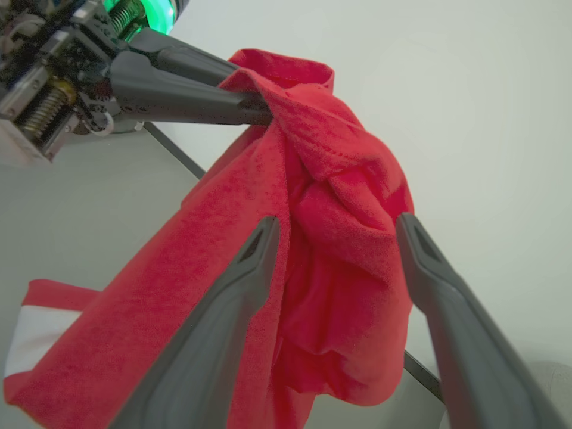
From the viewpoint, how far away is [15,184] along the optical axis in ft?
2.266

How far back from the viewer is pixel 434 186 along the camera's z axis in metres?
0.473

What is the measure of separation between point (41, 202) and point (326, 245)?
824mm

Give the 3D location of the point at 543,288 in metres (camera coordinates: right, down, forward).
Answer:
(0.380, 0.111, 0.386)

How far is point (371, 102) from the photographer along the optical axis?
507 millimetres

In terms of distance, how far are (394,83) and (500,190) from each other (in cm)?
24.1

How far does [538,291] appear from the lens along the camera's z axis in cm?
39.1

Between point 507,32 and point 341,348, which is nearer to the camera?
point 341,348

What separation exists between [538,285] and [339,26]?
1.743ft

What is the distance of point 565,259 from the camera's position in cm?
35.6

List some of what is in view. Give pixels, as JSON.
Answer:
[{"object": "clothing", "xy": [334, 178]}]

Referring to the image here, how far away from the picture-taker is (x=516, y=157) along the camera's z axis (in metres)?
0.374

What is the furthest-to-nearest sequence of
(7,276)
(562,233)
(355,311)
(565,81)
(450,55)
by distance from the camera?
(7,276) → (450,55) → (562,233) → (565,81) → (355,311)

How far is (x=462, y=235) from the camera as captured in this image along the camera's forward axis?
46.1 centimetres

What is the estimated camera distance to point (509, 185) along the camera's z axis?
15.37 inches

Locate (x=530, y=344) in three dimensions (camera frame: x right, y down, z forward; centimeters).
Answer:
(39.4, 21.2, 42.2)

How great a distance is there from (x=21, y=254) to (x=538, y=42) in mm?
995

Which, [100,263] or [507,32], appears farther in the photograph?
[100,263]
